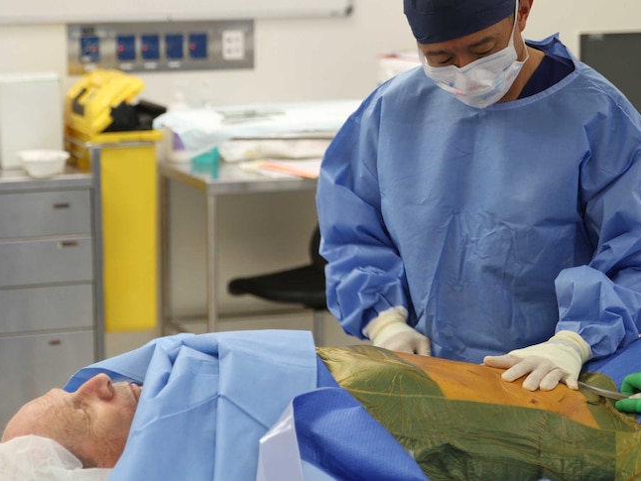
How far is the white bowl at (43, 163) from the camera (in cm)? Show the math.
Opposite edges: (17, 155), (69, 155)
Actual span ≈ 15.0 cm
Span in pixels = 69 - 17 = 52 px
Focal length ≈ 1060 px
Depth = focal length * actual span / span in pixels = 1060 * 15.0 / 52 = 305.8 cm
